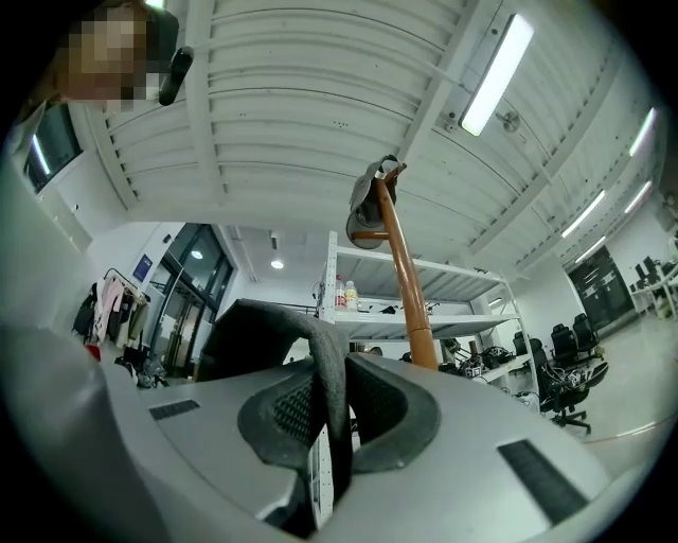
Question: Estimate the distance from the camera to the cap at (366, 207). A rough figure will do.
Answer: 440 millimetres.

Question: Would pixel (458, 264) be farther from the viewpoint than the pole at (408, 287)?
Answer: Yes.

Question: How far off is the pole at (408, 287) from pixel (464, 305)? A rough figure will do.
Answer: 2296 millimetres.

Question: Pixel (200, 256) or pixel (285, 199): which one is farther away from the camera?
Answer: Pixel (200, 256).

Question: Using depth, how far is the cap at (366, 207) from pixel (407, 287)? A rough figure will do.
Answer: 301 millimetres.

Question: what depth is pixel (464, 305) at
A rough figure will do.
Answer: 1849 millimetres.

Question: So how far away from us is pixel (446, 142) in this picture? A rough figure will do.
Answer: 1131 millimetres.

